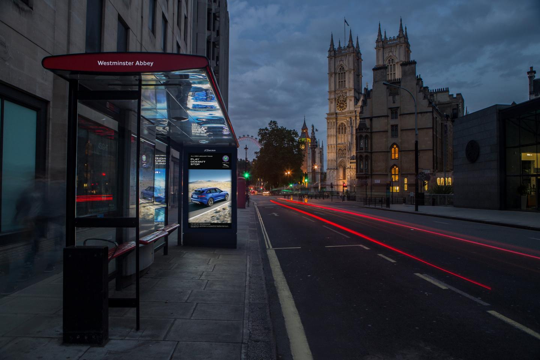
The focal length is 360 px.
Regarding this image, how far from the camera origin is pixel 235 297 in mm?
5656

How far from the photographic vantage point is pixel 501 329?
446 cm

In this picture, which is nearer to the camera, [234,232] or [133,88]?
[133,88]

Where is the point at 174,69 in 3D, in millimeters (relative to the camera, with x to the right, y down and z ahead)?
(-1154, -1326, 4324)

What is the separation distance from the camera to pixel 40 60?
839 cm

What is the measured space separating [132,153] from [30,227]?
3.46 meters

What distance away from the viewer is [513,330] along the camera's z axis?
4.41 meters

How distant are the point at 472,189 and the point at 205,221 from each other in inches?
1087

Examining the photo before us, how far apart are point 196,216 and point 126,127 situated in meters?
4.99

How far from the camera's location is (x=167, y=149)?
9344mm

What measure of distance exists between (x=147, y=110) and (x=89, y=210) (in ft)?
7.22

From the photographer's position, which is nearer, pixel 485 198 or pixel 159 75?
pixel 159 75

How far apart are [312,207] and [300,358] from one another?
31761mm

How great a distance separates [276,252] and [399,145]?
50.4 metres

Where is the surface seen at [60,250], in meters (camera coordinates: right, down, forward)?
(-4.64, 1.57, 7.96)

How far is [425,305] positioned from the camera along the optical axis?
537 centimetres

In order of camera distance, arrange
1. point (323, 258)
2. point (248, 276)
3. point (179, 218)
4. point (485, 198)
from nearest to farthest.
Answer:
point (248, 276)
point (323, 258)
point (179, 218)
point (485, 198)

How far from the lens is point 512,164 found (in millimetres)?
26953

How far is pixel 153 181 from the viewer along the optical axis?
307 inches

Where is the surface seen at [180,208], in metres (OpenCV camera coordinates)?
(-2.70, 0.85, 10.80)

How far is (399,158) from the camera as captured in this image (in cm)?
5603

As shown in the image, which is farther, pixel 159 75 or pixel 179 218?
pixel 179 218

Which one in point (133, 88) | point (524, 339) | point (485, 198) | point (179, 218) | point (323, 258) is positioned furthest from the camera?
point (485, 198)
